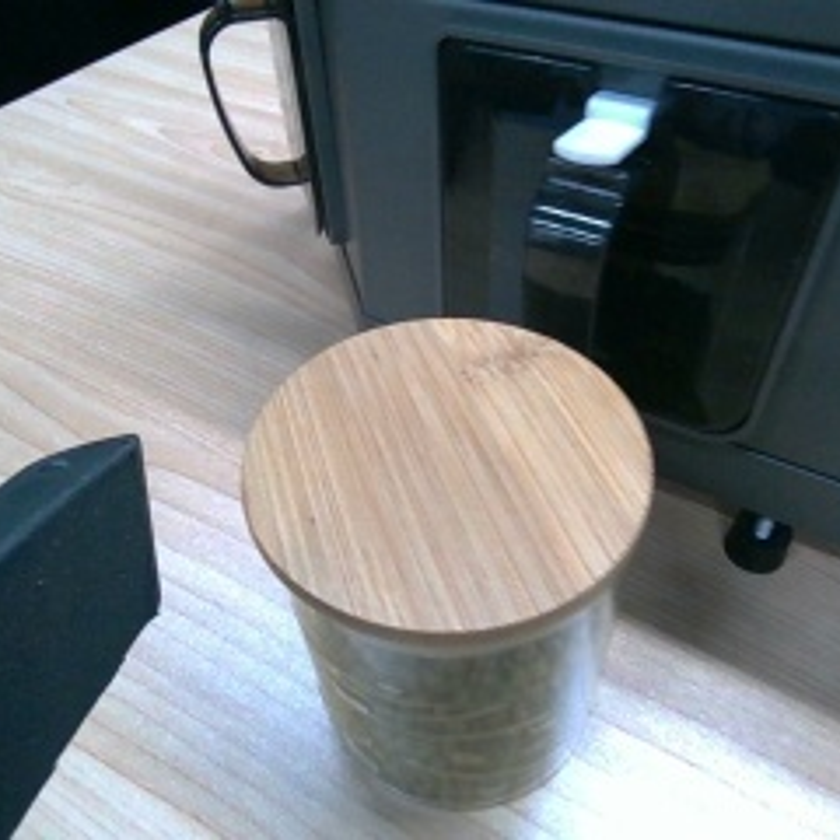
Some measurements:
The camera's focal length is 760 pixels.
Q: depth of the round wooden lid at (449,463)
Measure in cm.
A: It's about 12.4 cm away.
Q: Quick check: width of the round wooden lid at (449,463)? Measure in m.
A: Approximately 0.065 m.
